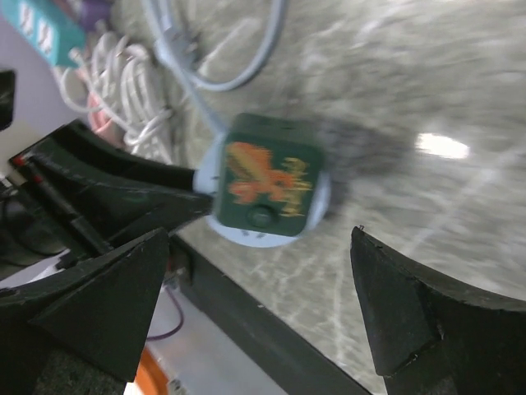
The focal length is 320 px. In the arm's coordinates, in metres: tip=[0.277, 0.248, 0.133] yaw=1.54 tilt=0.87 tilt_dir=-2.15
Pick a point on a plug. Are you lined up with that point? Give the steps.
Plug: pixel (48, 29)
Spot straight below the gripper: (313, 207)
Error right in the image ~ -0.406 m
Error up in the image ~ 0.093 m
Image right, in the arm's axes = (cos(yaw), sin(yaw)) = (cos(1.54), sin(1.54)) = (0.031, 1.000)
Image up, in the arm's axes = (-sin(yaw), cos(yaw)) = (-1.000, 0.031)
Move = error right * image right + error up * image up = -0.406 * (0.031, 1.000) + 0.093 * (-1.000, 0.031) = (-0.106, -0.403) m
Target = tip + move = (0.277, 0.248) + (-0.106, -0.403) = (0.171, -0.155) m
Length of the move = sqrt((-0.106)**2 + (-0.403)**2) = 0.417 m
Lined up (within 0.02 m)? 0.417 >= 0.02, so no
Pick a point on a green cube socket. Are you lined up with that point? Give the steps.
Green cube socket: pixel (273, 156)
Spot straight below the gripper: (313, 207)
Error right in the image ~ -0.017 m
Error up in the image ~ 0.027 m
Image right, in the arm's axes = (cos(yaw), sin(yaw)) = (cos(1.54), sin(1.54)) = (0.031, 1.000)
Image up, in the arm's axes = (-sin(yaw), cos(yaw)) = (-1.000, 0.031)
Move = error right * image right + error up * image up = -0.017 * (0.031, 1.000) + 0.027 * (-1.000, 0.031) = (-0.028, -0.016) m
Target = tip + move = (0.277, 0.248) + (-0.028, -0.016) = (0.249, 0.232) m
Length of the move = sqrt((-0.028)**2 + (-0.016)**2) = 0.032 m
Lined up (within 0.02 m)? 0.032 >= 0.02, so no
